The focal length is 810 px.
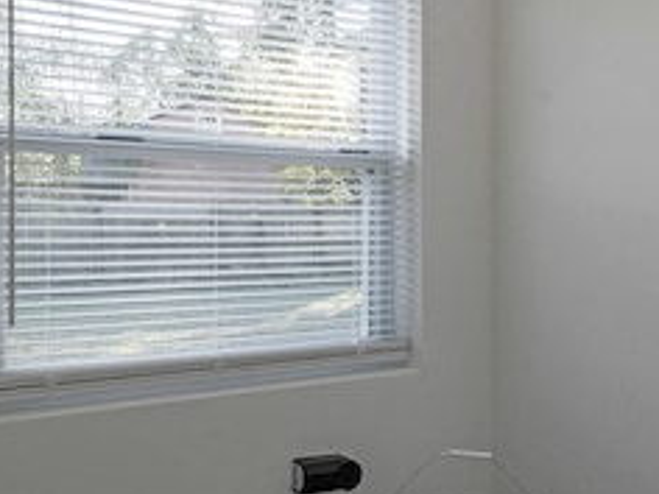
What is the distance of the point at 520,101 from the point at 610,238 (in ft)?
1.61

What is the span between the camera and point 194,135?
1.94 metres

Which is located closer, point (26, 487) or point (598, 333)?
point (26, 487)

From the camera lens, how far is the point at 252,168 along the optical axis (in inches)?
80.2

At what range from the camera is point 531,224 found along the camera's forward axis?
2.21m

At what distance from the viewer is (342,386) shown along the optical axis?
6.83 feet

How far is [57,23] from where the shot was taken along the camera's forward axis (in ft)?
5.83

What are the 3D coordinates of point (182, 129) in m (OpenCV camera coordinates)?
(-0.35, -0.28, 1.92)

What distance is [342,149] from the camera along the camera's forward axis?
7.07ft

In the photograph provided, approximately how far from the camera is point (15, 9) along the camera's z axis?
1733mm

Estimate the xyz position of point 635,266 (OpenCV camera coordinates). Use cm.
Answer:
(73, 5, 193)

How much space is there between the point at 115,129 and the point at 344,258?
0.71 m

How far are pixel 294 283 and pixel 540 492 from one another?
88cm

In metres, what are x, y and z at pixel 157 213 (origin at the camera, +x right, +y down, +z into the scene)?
(-0.41, -0.08, 1.91)

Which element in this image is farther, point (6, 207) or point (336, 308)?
point (336, 308)

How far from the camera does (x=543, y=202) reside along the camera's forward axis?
2.17 metres

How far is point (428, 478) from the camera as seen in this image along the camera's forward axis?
87.6 inches

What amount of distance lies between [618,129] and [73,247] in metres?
1.32

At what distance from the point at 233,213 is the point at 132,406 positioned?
53 cm

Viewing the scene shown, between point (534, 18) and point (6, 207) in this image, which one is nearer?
point (6, 207)

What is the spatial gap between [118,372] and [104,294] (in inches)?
7.1
